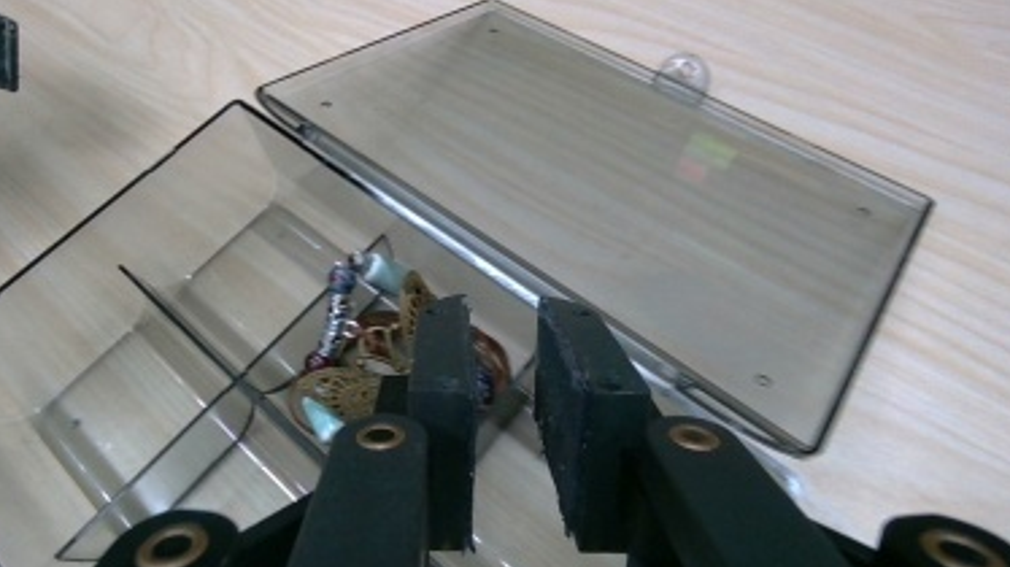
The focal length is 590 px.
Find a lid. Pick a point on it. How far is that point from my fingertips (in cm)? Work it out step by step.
Where the fingertips would meet: pixel (499, 341), depth ≈ 11.2 cm
Lid: pixel (633, 203), depth ≈ 20.2 cm
Forward = object depth - fingertip depth = 20.2 - 11.2 = 9.0 cm
Right of the fingertips ≈ 5.3 cm
Down from the fingertips ≈ -4.2 cm
Total distance = sqrt(forward^2 + right^2 + down^2) = sqrt(9.0^2 + 5.3^2 + (-4.2)^2) = 11.3 cm
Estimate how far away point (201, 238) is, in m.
0.201
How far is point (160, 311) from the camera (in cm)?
20.1
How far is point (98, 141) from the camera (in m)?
0.244
